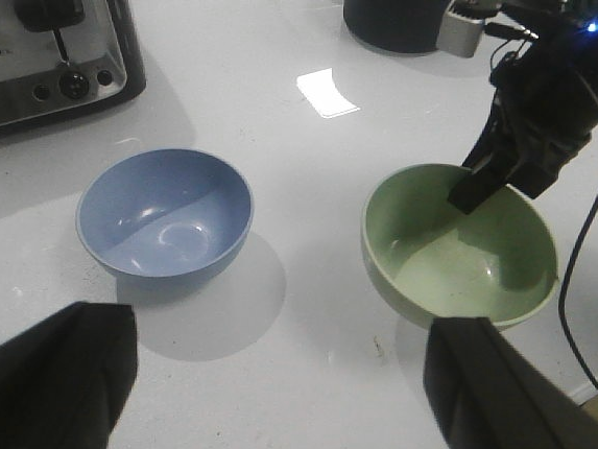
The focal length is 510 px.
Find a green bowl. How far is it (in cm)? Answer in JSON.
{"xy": [437, 261], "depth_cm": 40.1}
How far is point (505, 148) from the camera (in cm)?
35.1
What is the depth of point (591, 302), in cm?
43.0
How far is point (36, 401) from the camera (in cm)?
7.8
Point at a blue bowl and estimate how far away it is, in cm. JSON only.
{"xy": [168, 213], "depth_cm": 45.7}
